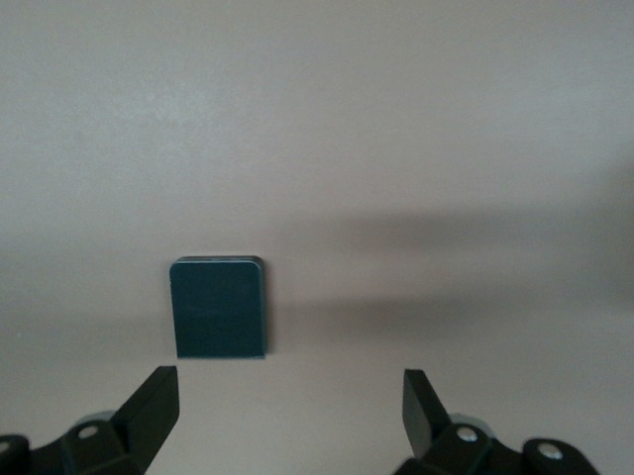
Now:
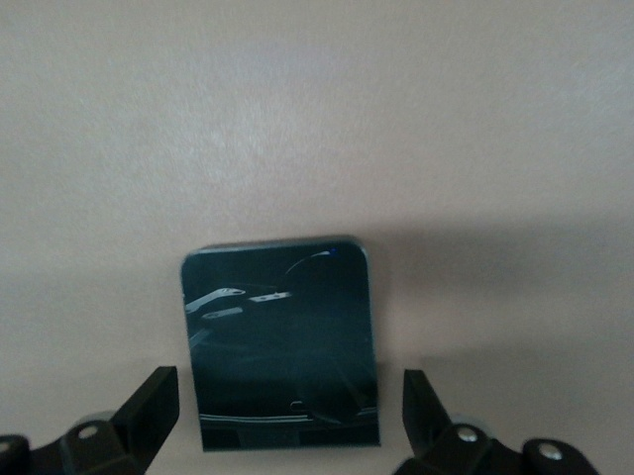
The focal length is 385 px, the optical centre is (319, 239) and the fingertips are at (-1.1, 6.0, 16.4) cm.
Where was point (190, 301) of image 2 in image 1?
[175, 292]
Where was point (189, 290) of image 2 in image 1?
[175, 288]
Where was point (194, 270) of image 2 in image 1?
[179, 275]
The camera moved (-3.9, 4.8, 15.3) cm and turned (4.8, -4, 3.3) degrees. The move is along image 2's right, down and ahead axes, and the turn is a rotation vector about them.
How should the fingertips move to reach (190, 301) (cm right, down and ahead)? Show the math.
Same point in image 1: (175, 292)
Lens distortion: small, but the parallax is too slight for a reliable depth
Estimated depth ≈ 14.7 cm
Right of the camera = (x − centre x) × depth / focal length = (190 − 319) × 14.7 / 385 = -4.9 cm
Down from the camera = (y − centre y) × depth / focal length = (301 − 239) × 14.7 / 385 = 2.4 cm
Offset = (right, down, depth) − fingertips = (-4.9, 2.4, 14.7) − (-1.1, 6.0, 16.4) = (-3.8, -3.6, -1.7) cm
Would the fingertips close on that exact spot? no
